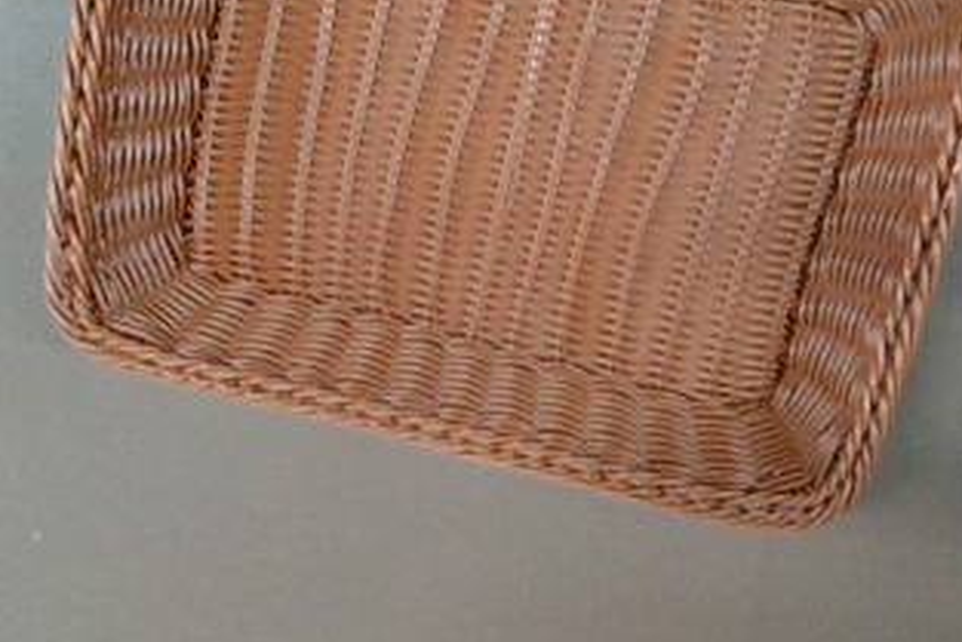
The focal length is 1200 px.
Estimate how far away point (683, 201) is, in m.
0.513
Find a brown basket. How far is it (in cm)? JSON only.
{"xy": [514, 130], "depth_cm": 51.0}
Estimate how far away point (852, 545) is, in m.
0.555
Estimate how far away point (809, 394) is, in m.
0.515
